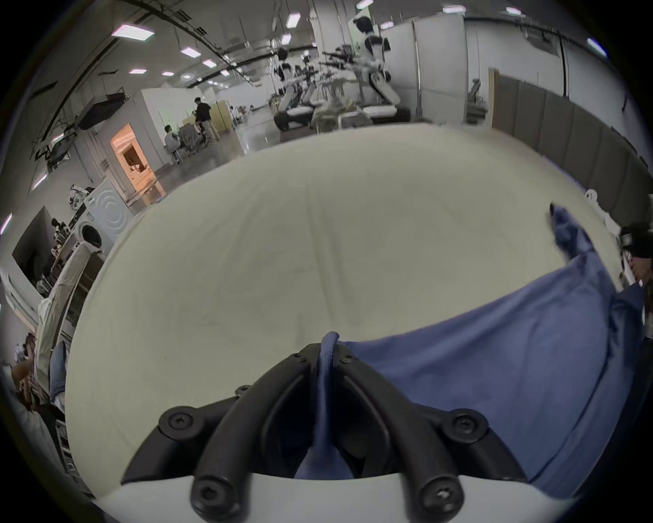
- Could you check which is nearer to the camera, the spot at <222, 311> or the spot at <321, 231>?
= spot at <222, 311>
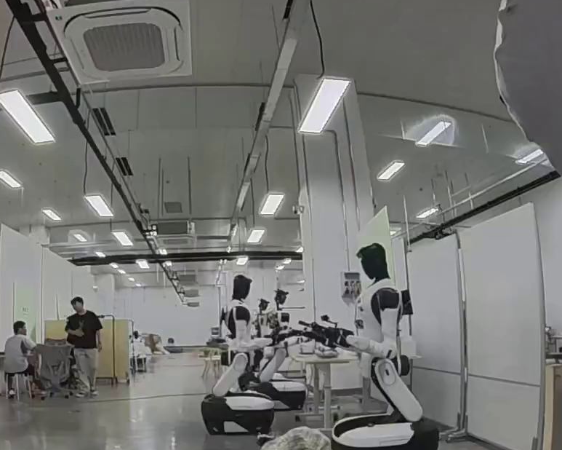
- Could you check which is nearer to the camera, the spot at <411, 147> or the spot at <161, 309>?
= spot at <161, 309>
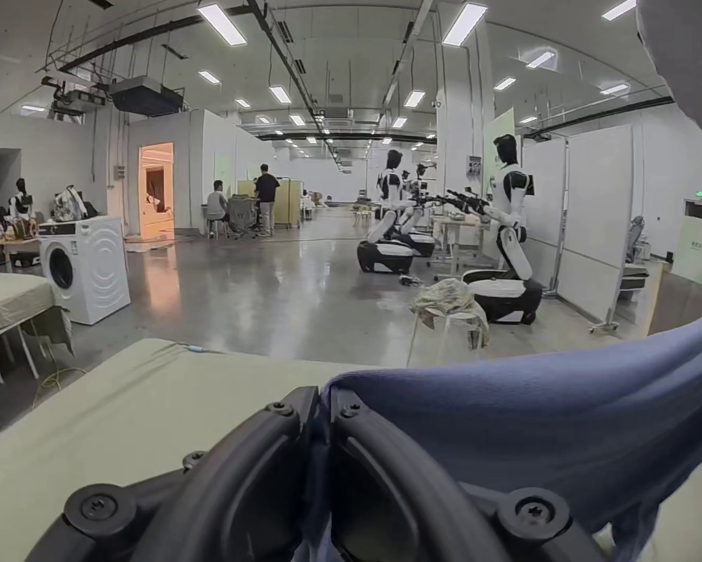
- Could you check which is nearer to the camera, the spot at <137, 133> or the spot at <392, 259>?
= spot at <392, 259>
